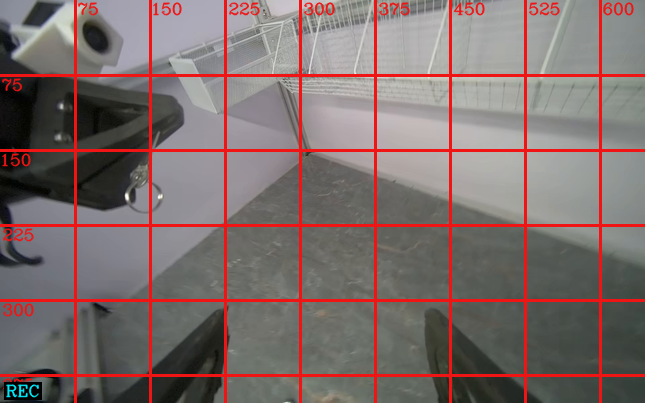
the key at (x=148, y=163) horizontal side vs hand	Left
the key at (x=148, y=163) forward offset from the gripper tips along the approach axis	9.1cm
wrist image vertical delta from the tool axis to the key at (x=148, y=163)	3.4cm up
